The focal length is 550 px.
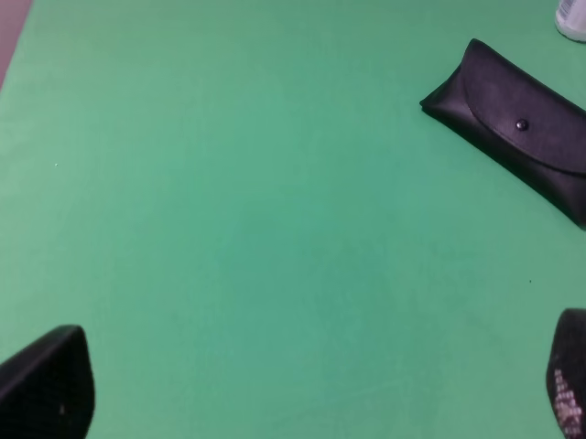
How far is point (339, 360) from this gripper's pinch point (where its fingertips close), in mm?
219

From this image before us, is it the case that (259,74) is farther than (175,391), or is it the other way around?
(259,74)

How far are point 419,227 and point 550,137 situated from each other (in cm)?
11.2

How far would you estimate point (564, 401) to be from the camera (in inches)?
3.98

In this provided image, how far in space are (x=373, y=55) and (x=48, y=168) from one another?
276mm

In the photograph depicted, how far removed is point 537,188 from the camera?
1.312 ft

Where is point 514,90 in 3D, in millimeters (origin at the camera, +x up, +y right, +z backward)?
(97, 158, -409)

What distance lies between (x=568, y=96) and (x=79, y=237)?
0.390 meters

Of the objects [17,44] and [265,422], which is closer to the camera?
[265,422]

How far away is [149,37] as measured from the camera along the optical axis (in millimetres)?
485

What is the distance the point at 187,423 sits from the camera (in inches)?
12.33

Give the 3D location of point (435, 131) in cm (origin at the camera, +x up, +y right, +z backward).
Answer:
(7.1, 10.7, -43.4)

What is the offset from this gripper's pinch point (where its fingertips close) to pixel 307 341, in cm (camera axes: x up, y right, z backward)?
(-4.3, 0.2, -21.7)

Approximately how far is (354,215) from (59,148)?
0.735 ft

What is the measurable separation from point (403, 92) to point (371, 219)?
12.8cm

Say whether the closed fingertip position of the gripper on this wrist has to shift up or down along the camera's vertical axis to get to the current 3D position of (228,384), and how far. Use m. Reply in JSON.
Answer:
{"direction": "down", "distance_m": 0.064}

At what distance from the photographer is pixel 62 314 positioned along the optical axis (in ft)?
1.136

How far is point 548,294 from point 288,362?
0.174 meters

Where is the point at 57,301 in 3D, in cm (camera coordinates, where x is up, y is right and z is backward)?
(-4.9, -15.1, -35.1)

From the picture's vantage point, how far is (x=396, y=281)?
36.4 cm

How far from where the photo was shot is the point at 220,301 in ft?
1.161

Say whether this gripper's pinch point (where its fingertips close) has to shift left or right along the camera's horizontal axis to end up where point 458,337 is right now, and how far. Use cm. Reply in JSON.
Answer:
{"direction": "right", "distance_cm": 9.5}

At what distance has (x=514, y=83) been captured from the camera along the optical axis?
1.347 feet

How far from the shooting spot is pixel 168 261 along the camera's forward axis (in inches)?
14.50
